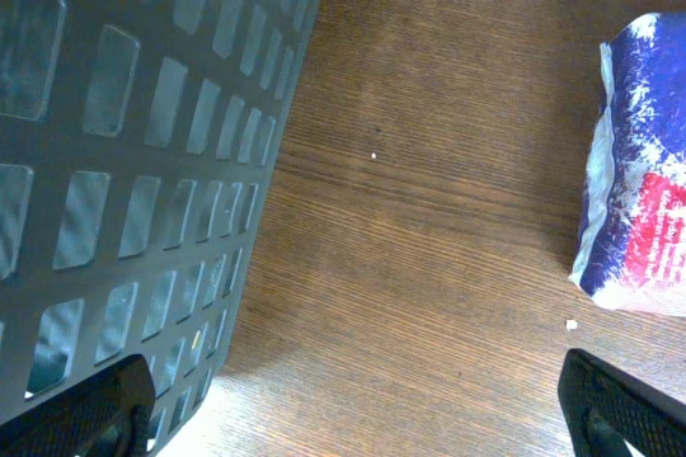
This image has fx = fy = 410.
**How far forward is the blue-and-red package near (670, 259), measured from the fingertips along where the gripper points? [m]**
~0.080 meters.

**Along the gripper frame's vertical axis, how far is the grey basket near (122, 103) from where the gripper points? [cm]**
5.4 centimeters up.

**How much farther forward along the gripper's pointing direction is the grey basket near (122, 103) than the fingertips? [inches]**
~1.8 inches.

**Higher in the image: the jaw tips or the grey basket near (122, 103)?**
The grey basket near (122, 103).

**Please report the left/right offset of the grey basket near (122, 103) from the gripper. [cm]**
6.4 centimeters left.

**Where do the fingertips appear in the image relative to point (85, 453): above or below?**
Above.

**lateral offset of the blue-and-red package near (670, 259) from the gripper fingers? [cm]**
13.3 centimeters right.

